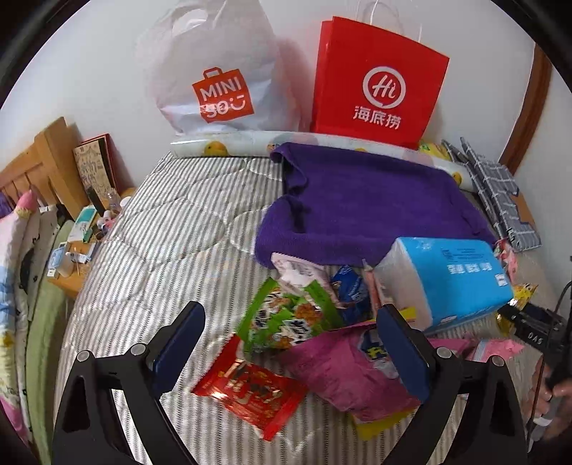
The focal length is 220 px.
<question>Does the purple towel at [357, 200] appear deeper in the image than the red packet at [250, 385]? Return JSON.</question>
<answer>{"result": true}</answer>
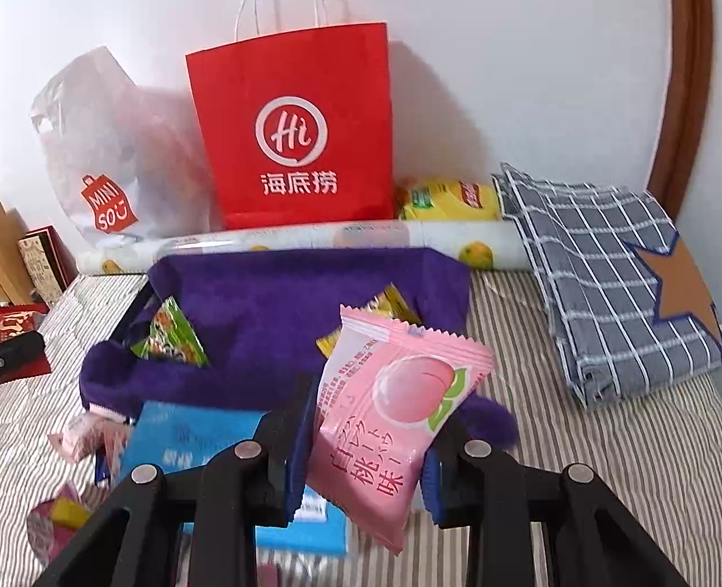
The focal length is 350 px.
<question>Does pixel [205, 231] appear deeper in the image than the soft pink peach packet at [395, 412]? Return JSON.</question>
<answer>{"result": true}</answer>
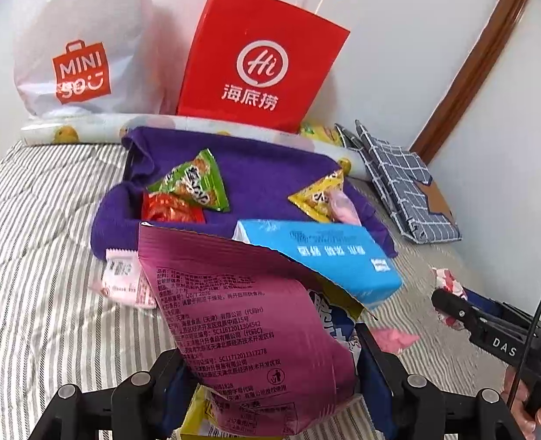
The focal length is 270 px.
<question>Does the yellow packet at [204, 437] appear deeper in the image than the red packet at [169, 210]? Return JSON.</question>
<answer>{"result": false}</answer>
